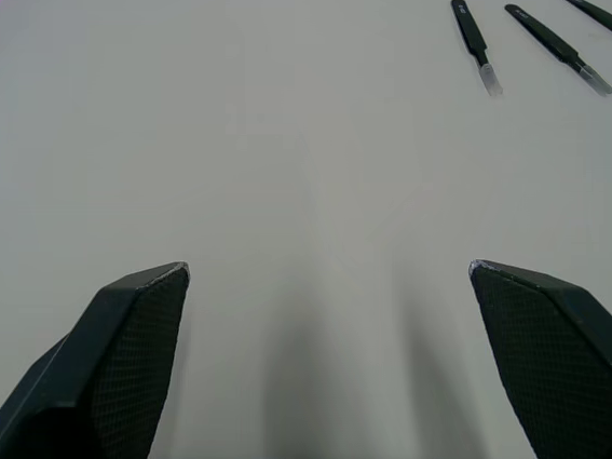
camera-to-point at column 163, row 332 minus camera-to-point at column 87, row 374? No need to be exact.
0.03 metres
camera-to-point at column 334, row 210 minus camera-to-point at column 444, row 382? No need to be exact.
0.04 metres
camera-to-point at column 476, row 19 minus camera-to-point at column 503, row 318? No need to be exact.
0.17 metres
Between the point at column 334, row 210 and the point at column 503, row 318, how far is it? No need to be exact.
0.08 metres
how far away is the point at column 139, row 319 from the camera in this shot
No need to be exact.
0.07 metres
What's the as-the-crow-flies distance from the point at column 476, row 19 to the point at column 139, row 319? No need to be exact.
0.27 metres
What's the as-the-crow-flies distance from the point at column 444, row 382 to the point at column 163, row 332? No need to be exact.
0.08 metres
